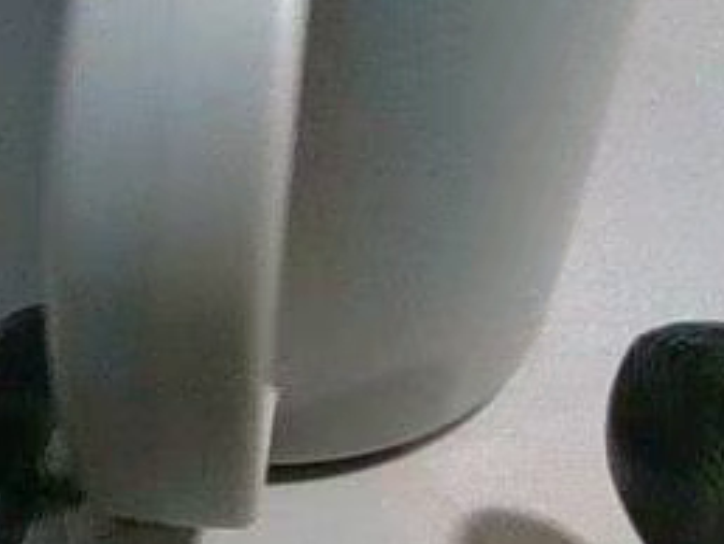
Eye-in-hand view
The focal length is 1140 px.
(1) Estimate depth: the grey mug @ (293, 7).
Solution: approx. 6.5cm
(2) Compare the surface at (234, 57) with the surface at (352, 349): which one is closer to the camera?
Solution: the surface at (234, 57)
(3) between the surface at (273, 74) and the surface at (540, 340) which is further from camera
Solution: the surface at (540, 340)
